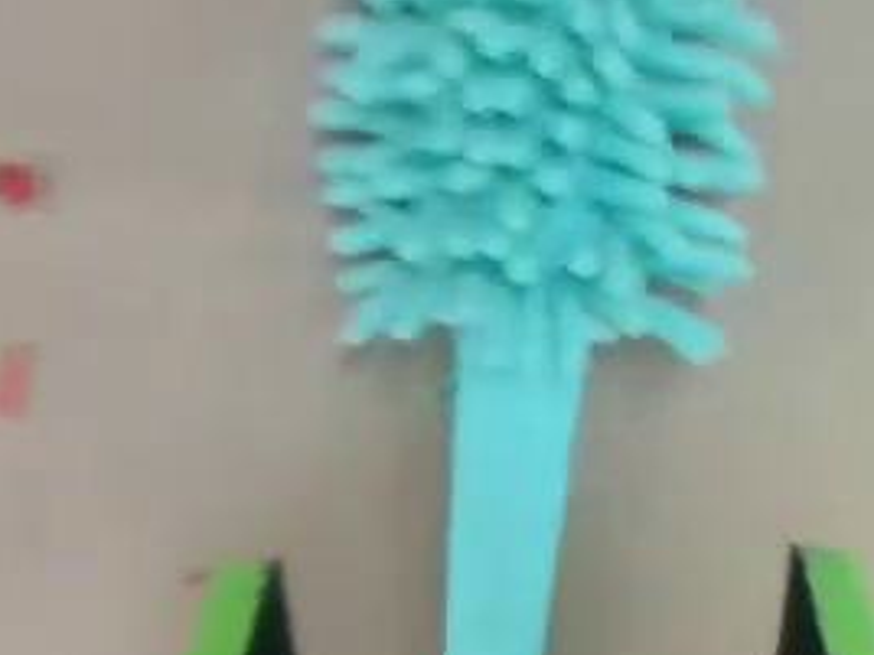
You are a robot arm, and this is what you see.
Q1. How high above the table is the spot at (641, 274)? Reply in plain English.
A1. It's 1.8 centimeters up.

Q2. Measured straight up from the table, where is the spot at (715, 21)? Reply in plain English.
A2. Its height is 2.3 centimeters.

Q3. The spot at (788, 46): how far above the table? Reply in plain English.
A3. Its height is 0.0 centimeters.

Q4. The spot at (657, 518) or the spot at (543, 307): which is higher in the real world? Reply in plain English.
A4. It's the spot at (543, 307).

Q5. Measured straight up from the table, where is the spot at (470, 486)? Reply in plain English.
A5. It's 1.8 centimeters up.

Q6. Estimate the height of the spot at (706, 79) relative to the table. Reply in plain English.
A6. It's 2.2 centimeters up.

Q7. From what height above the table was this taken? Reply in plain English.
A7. It's 31.7 centimeters up.

